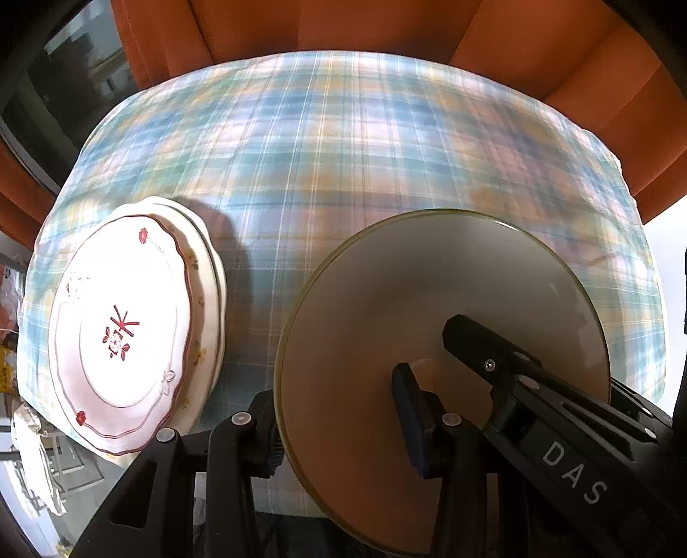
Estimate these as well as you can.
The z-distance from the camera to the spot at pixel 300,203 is 21.1cm.
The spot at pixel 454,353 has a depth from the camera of 11.3cm.
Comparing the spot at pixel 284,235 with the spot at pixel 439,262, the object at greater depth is the spot at pixel 284,235.
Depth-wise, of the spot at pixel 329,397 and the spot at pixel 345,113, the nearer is the spot at pixel 329,397.
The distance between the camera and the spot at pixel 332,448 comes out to 8.2cm.
